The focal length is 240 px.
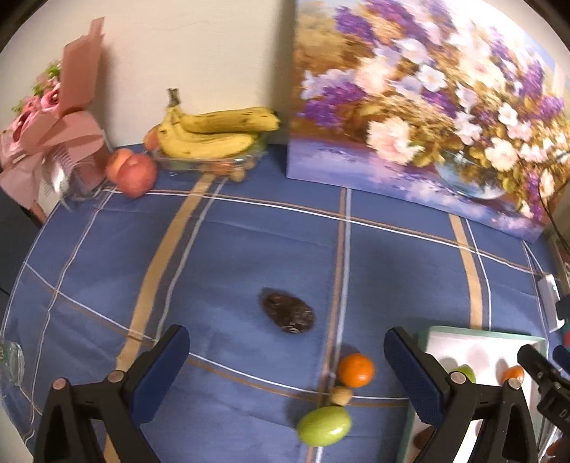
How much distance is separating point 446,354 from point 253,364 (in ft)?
0.767

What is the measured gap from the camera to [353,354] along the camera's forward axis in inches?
7.92

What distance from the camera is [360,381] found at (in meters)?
0.181

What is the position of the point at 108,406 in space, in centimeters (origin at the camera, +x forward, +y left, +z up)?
(4.0, 5.4, -5.1)

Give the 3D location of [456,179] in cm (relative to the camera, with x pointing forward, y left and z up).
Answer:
(30.2, -27.9, 9.5)

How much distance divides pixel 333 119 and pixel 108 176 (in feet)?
1.351

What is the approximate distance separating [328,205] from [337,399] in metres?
0.254

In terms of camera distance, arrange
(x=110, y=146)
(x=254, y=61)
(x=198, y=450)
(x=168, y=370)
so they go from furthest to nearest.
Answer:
(x=110, y=146), (x=254, y=61), (x=198, y=450), (x=168, y=370)

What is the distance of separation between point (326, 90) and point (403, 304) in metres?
0.293

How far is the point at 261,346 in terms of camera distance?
22.2 cm

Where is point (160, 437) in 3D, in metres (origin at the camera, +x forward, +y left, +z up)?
(0.149, 0.136, -0.215)

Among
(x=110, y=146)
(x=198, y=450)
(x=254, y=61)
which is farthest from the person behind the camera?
(x=110, y=146)

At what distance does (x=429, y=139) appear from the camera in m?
0.278

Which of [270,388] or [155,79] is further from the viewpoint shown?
[155,79]

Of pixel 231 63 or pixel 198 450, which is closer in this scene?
pixel 198 450

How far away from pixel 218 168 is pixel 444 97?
0.365 m

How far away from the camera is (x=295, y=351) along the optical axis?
0.220 m

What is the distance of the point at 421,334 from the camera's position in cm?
21.6

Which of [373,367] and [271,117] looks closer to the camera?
[373,367]

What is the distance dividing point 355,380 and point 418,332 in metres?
0.105

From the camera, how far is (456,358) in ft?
0.660

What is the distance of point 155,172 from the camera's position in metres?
0.360

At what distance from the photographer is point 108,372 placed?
0.605 ft
